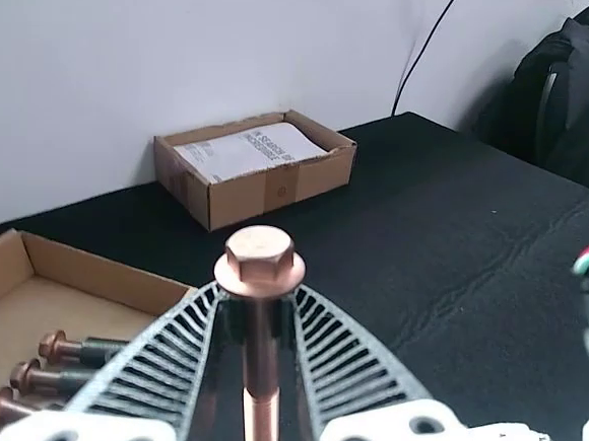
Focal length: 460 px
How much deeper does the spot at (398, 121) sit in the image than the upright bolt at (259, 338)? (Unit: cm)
roughly 83 cm
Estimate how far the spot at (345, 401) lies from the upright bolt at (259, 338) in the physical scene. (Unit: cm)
roughly 4 cm
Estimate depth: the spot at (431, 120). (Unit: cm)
roughly 104 cm
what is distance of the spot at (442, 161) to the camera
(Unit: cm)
roughly 81 cm
